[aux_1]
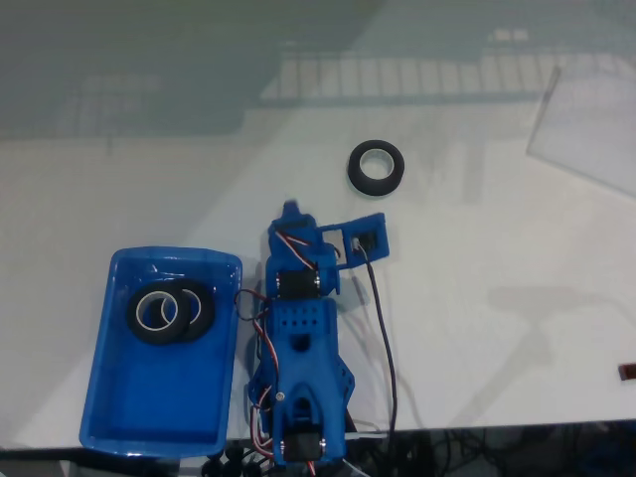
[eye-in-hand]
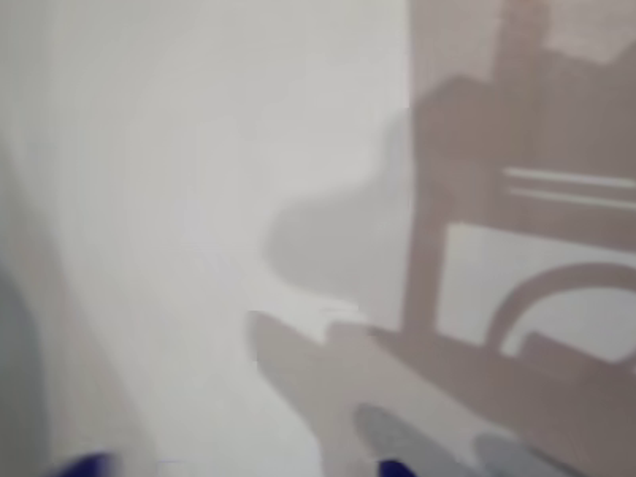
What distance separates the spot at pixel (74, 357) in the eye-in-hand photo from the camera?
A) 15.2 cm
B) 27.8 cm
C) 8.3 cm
A)
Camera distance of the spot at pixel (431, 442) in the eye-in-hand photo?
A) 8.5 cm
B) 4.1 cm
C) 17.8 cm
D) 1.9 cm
A)
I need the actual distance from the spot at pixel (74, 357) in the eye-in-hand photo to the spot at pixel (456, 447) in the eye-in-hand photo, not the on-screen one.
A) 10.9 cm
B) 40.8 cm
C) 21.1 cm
A)
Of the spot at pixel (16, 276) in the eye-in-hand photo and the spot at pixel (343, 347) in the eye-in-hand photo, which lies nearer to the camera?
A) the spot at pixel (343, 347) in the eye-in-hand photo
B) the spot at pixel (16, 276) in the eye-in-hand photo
A)
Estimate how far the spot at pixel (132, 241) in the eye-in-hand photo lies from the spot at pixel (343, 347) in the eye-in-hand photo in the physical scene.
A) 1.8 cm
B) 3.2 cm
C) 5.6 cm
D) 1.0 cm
C)
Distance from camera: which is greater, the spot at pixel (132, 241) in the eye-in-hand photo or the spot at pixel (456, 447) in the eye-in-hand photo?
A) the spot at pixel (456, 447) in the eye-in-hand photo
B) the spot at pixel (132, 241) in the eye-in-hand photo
B)
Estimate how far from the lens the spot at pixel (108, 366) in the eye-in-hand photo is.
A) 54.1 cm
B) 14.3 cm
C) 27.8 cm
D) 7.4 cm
B)
